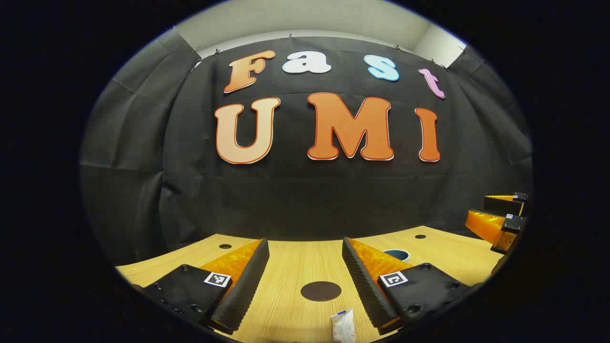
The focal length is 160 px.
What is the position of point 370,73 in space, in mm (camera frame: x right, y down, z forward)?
(355, -637, 588)

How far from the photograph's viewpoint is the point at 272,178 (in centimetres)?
61.1

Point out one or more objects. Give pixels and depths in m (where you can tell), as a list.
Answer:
- white toothpaste tube [343,326]
- dark round coaster [320,291]: 0.252 m
- wooden desktop [286,267]: 0.382 m

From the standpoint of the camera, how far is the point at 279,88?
581mm

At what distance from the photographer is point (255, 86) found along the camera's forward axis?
0.58 meters

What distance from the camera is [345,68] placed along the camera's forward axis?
586mm

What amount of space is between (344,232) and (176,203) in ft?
2.64

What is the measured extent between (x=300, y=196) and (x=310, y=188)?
0.183ft

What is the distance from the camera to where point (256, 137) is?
23.23 inches

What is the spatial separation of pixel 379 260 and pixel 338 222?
1.871 ft

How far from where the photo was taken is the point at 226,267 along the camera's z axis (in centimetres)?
7.8

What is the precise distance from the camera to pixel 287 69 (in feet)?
1.89

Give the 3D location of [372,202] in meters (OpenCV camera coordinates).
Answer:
(0.300, 0.131, 0.624)

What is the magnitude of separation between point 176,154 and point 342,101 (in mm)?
806

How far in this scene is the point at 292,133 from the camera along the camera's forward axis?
594 millimetres
